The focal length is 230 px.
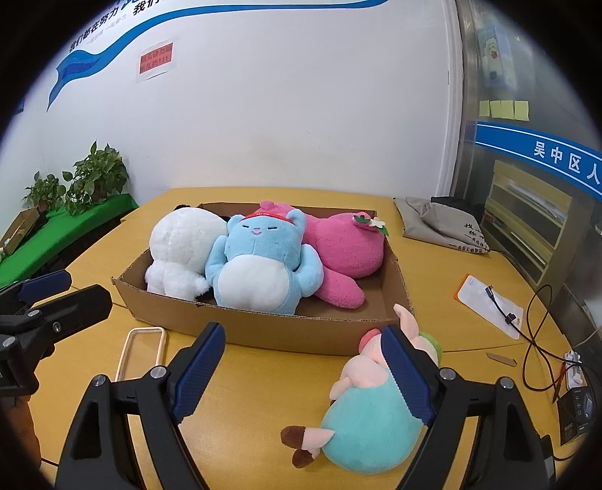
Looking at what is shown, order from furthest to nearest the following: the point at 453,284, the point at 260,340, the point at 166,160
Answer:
the point at 166,160
the point at 453,284
the point at 260,340

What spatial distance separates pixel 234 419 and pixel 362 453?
157 millimetres

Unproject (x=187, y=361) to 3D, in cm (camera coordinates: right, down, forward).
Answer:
(-4.6, 4.0, 7.9)

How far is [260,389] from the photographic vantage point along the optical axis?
0.26 meters

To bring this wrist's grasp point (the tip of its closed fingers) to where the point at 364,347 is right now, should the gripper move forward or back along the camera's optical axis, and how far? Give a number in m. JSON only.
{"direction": "forward", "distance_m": 0.104}

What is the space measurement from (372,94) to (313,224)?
731 millimetres

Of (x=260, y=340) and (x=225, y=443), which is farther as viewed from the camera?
(x=260, y=340)

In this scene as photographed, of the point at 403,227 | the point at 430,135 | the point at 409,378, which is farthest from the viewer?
the point at 430,135

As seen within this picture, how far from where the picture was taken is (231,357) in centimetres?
29.5

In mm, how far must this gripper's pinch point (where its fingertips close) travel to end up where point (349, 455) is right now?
130

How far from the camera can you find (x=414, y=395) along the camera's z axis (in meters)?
0.07

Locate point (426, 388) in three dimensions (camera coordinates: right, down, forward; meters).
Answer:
(0.044, 0.045, 0.064)

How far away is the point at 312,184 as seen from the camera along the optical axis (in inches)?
38.75

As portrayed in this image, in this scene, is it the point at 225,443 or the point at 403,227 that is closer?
the point at 225,443

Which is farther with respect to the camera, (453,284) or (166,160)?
(166,160)

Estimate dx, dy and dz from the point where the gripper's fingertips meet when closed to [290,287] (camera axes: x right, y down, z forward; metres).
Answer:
(-0.016, -0.001, 0.184)

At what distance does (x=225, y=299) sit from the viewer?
0.969 ft

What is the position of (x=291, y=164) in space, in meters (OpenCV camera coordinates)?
(-0.046, -0.417, 0.945)

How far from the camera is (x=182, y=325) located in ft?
0.99

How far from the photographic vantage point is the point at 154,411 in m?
0.05

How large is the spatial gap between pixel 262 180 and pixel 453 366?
0.98 metres

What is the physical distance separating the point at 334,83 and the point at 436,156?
1.768 ft

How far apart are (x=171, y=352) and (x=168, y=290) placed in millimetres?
97

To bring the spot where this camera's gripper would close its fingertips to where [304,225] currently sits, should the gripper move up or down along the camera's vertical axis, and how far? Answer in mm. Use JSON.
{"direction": "up", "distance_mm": 94}

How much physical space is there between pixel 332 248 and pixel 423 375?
1.069 ft

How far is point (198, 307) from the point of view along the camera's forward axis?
0.874 ft

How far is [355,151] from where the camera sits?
2.888 ft
